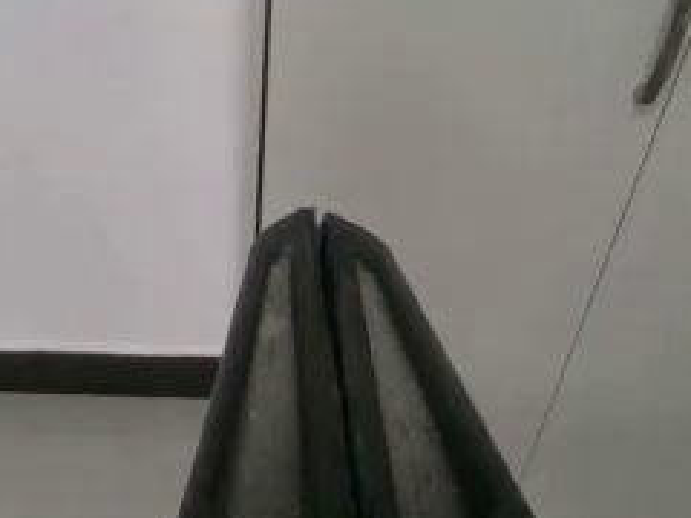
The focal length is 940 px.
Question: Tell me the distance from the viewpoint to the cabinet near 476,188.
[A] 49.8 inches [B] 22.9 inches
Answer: B

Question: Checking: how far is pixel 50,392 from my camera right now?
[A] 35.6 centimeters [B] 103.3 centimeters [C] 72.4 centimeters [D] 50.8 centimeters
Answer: B

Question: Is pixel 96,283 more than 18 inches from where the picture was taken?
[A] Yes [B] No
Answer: A

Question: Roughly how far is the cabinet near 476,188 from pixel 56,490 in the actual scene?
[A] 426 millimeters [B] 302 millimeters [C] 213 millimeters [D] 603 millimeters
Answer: D

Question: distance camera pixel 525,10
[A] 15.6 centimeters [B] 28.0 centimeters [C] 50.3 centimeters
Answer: C

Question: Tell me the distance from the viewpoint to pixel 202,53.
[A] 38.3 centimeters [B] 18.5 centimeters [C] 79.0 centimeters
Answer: C

